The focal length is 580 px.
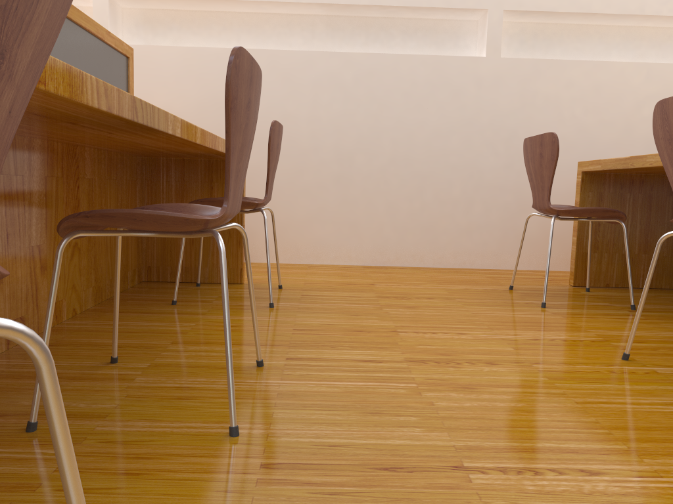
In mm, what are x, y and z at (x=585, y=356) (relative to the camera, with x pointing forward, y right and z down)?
(1616, 690, 291)

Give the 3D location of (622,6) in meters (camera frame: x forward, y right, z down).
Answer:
(3.27, 1.60, -1.38)

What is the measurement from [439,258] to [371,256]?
40 cm

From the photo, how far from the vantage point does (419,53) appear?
349cm

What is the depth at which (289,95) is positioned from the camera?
3.29 metres

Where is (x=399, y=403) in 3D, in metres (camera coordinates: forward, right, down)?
(1.22, 0.13, 0.32)

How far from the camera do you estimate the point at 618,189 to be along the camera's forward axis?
9.19ft

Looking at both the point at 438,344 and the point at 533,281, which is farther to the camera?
the point at 533,281

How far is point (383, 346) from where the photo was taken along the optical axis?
166 centimetres

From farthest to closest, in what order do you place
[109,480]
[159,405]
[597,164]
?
[597,164] → [159,405] → [109,480]

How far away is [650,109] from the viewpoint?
3.34 m

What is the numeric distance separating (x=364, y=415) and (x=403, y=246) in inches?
90.5

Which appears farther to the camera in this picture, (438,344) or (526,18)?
(526,18)

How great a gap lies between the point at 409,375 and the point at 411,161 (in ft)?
6.96

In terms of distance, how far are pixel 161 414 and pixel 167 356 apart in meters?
0.40

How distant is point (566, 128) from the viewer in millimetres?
3339

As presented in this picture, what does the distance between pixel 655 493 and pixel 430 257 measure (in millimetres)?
2554

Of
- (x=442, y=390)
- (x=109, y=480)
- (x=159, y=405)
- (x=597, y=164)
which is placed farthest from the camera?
(x=597, y=164)

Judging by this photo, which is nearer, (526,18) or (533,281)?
(533,281)

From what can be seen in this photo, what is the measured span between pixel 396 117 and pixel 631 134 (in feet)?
4.45

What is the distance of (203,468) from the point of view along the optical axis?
914mm

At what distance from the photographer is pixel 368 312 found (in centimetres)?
211

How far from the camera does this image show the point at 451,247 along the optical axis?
3.40 meters
